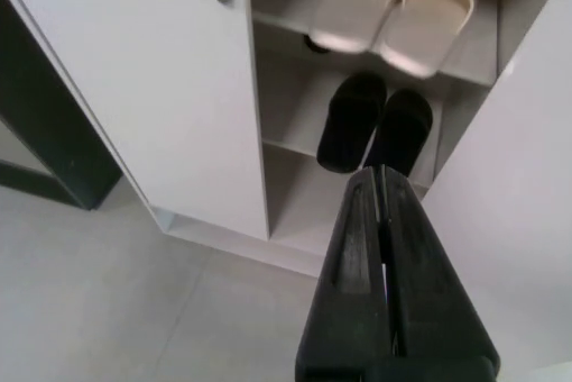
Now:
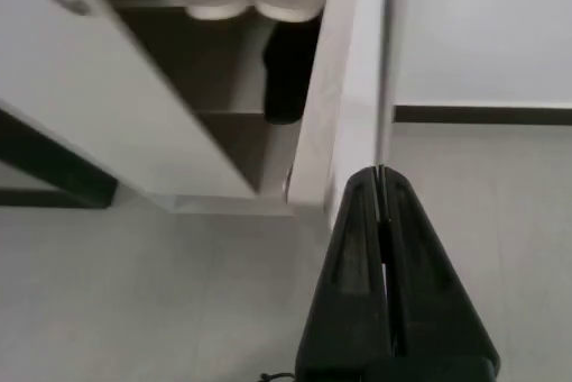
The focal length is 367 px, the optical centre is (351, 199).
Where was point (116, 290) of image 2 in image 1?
[76, 304]
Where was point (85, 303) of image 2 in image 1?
[34, 311]
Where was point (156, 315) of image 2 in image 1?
[113, 344]
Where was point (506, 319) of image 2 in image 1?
out of view
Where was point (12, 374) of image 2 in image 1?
out of view
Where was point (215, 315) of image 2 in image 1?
[182, 360]
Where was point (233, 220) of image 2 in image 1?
[232, 260]
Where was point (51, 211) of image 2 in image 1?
[35, 199]
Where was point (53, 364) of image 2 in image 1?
out of view
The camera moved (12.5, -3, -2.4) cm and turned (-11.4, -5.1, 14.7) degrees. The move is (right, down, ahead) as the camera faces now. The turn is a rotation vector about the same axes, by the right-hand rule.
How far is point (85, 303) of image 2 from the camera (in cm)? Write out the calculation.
Match in image 1: (34, 311)
Lens distortion: small
Corrected for the turn = (34, 311) rotated by (11.4, 5.1, -14.7) degrees = (127, 294)
Parallax in x = 127 - 85 = 42 px
Pixels from centre = 127 - 351 = -224 px
Depth = (focal length * move right - pixels from centre * move ahead) / parallax = (367 * 12.5 - (-224) * (-2.4)) / 42 = (4587.5 - 537.6) / 42 = 4049.9 / 42 = 96.4 cm
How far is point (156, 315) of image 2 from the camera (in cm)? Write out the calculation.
Match in image 1: (113, 344)
Lens distortion: small
Corrected for the turn = (113, 344) rotated by (11.4, 5.1, -14.7) degrees = (201, 305)
Parallax in x = 201 - 156 = 45 px
Pixels from centre = 201 - 351 = -150 px
Depth = (focal length * move right - pixels from centre * move ahead) / parallax = (367 * 12.5 - (-150) * (-2.4)) / 45 = (4587.5 - 360) / 45 = 4227.5 / 45 = 93.9 cm
